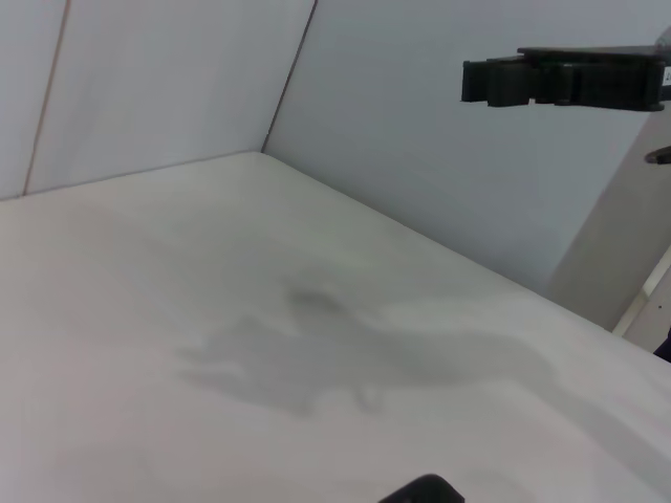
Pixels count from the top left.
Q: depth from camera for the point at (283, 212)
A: about 65.8 cm
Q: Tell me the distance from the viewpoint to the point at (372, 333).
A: about 50.7 cm
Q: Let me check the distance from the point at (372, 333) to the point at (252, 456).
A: about 18.5 cm
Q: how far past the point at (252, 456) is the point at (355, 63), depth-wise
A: about 39.4 cm
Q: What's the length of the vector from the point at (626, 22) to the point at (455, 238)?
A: about 28.2 cm
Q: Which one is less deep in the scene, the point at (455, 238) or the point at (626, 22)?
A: the point at (626, 22)
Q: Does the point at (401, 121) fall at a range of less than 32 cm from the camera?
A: nope
